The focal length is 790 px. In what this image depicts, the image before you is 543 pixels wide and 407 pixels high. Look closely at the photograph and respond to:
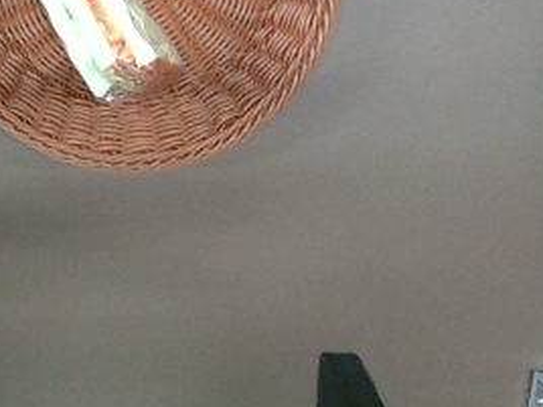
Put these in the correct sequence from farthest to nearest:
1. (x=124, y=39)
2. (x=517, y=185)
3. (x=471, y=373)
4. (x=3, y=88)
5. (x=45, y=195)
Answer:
1. (x=471, y=373)
2. (x=517, y=185)
3. (x=45, y=195)
4. (x=3, y=88)
5. (x=124, y=39)

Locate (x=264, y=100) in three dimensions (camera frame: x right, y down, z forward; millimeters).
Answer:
(-6, -75, 571)

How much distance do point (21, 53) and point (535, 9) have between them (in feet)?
1.31

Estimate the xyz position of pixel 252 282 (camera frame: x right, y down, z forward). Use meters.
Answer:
(-0.018, 0.066, 0.683)

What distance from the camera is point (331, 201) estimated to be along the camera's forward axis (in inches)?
26.26

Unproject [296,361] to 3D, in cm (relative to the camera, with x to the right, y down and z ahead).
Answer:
(1.9, 13.7, 71.9)

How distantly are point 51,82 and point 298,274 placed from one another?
265 millimetres

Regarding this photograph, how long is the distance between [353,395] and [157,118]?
18.81 inches

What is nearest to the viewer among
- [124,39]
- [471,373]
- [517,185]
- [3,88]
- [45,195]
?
[124,39]

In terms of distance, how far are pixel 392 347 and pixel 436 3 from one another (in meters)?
0.30

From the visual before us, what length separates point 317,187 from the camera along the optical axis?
0.66m

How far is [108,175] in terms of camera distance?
62.8cm

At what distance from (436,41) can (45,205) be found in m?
0.34

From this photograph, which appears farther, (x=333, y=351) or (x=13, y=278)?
(x=333, y=351)

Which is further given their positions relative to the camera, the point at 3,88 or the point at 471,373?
the point at 471,373

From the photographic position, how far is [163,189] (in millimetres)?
640

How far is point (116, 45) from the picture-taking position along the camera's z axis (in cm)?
47.4

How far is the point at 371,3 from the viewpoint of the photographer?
0.61m

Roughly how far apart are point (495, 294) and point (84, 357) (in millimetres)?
359

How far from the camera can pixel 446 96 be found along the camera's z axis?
64.9cm

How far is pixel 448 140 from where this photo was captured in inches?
26.13

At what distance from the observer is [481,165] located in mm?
676
